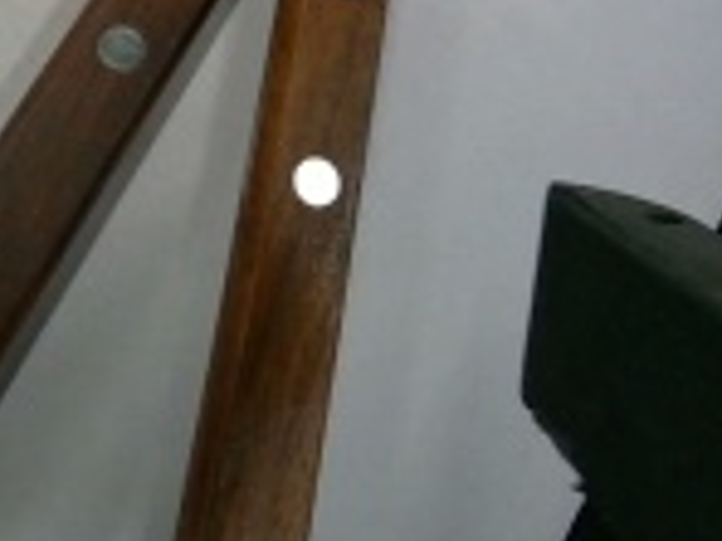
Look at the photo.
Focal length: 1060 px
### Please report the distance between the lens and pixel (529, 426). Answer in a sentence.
Pixel (529, 426) sits about 15.4 centimeters away.

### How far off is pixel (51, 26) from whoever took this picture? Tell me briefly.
Roughly 13.6 centimeters.

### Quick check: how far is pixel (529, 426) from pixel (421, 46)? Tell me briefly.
About 5.3 centimeters.

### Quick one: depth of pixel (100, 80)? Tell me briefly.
12.8 centimeters from the camera.

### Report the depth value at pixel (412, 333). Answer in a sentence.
It's roughly 14.9 centimeters from the lens.

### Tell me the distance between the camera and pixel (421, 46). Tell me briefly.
15.1 centimeters or so.

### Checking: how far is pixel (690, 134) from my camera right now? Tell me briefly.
About 16.2 centimeters from the camera.

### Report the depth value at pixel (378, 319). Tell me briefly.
Around 14.8 centimeters.

